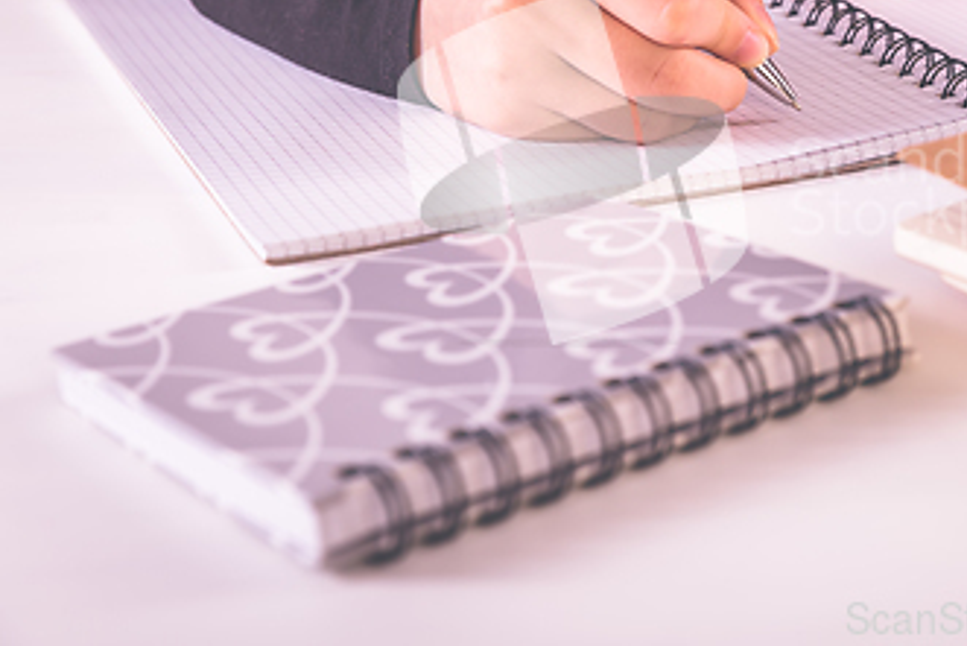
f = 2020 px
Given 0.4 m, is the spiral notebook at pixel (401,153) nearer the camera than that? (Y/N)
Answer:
N
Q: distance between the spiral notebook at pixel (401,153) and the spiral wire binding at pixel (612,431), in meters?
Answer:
0.154 m
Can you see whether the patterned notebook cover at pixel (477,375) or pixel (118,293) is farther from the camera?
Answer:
Pixel (118,293)
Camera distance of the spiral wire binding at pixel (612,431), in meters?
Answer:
0.373 m
